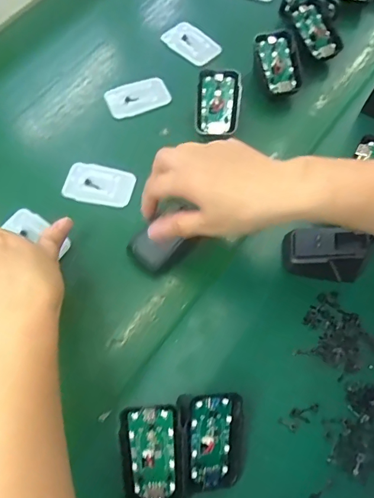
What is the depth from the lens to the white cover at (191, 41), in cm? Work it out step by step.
Edge pixels: (170, 29), (213, 59)
True size parallel to the image plane ≈ 6.4 cm
Apparent size = √((213 − 170)² + (59 − 29)²) = 52 px
Focal length ≈ 410 px
Depth = focal length × true size ÷ apparent size = 410 × 6.4 ÷ 52 = 50.5 cm
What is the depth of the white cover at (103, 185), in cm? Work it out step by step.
Edge pixels: (65, 179), (132, 192)
True size parallel to the image plane ≈ 7.0 cm
Apparent size = √((132 − 65)² + (192 − 179)²) = 68 px
Depth = focal length × true size ÷ apparent size = 410 × 7.0 ÷ 68 = 42.2 cm
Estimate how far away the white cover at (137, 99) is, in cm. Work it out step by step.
Edge pixels: (107, 108), (167, 88)
True size parallel to the image plane ≈ 7.1 cm
Apparent size = √((167 − 107)² + (108 − 88)²) = 63 px
Depth = focal length × true size ÷ apparent size = 410 × 7.1 ÷ 63 = 46.2 cm
